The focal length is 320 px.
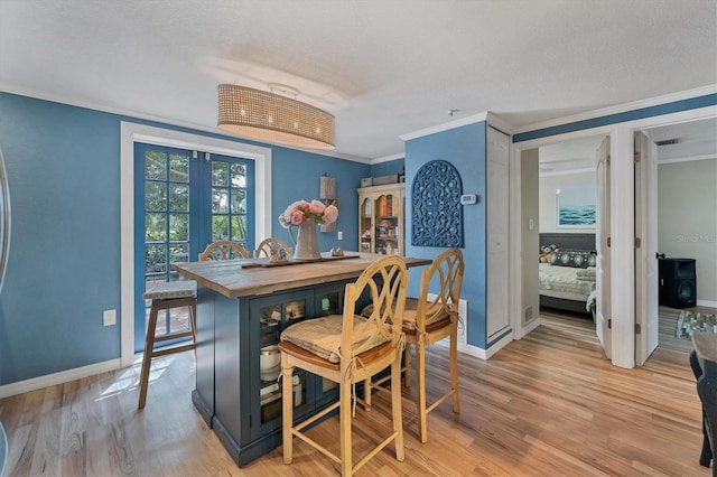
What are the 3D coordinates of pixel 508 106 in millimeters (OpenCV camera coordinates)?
(1273, -1120, 2732)

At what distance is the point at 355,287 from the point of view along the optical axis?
1308 mm

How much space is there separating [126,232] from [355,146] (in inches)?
102

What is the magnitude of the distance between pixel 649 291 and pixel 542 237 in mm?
3091

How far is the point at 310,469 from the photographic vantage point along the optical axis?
160cm

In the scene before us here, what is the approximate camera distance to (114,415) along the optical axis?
2029 mm

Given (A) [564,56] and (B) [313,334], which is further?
(A) [564,56]

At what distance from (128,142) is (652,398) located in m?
4.50

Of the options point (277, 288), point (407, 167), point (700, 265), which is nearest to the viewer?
point (277, 288)

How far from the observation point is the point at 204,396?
2.04 m

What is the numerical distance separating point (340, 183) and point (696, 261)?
526 cm

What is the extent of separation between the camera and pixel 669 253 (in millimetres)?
4895

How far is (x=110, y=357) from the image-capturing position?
8.84ft

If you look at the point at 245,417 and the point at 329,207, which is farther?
the point at 329,207

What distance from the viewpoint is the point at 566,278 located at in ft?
13.9

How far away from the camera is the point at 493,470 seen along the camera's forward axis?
1.59 metres

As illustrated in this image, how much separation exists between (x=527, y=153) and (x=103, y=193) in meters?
4.13

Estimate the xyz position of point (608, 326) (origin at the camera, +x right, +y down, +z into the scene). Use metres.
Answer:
(2.20, 0.77, 2.82)

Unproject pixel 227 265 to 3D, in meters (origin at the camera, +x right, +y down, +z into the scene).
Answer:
(-0.83, 0.18, 2.05)

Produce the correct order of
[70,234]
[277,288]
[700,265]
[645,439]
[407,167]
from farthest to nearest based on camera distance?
[700,265], [407,167], [70,234], [645,439], [277,288]

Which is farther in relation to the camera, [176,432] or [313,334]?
[176,432]

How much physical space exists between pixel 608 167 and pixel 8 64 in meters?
4.46

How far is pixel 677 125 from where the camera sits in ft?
8.69
